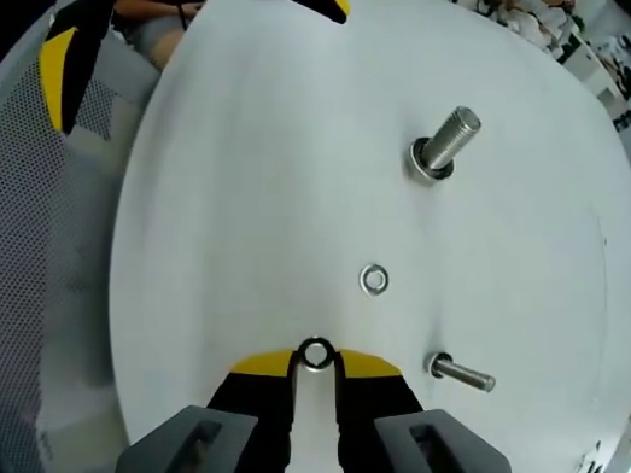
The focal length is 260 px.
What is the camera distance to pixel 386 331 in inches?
5.95

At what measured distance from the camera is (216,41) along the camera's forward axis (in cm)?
20.6

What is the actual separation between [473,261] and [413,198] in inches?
2.62

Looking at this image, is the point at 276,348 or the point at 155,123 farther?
the point at 155,123

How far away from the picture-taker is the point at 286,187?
16.9cm

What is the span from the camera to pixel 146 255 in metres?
0.152

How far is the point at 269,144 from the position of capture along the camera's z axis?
176 mm

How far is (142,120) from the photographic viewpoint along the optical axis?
17.8cm

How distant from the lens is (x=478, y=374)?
99mm

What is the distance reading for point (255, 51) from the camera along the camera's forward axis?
202 millimetres

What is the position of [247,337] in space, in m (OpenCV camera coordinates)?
(-0.041, 0.062, 0.145)

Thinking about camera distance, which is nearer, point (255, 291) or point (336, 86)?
point (255, 291)

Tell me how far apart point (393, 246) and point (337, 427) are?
5.01 inches

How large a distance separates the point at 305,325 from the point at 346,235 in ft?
0.202

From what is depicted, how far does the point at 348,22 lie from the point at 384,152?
0.197 m

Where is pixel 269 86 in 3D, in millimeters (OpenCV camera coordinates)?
(-38, -128, 190)

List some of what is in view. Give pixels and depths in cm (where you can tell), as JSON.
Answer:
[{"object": "thin small bolt", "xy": [461, 373], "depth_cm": 11.2}, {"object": "metal washer", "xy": [304, 350]}, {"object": "large bolt", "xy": [442, 145], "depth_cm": 13.9}]
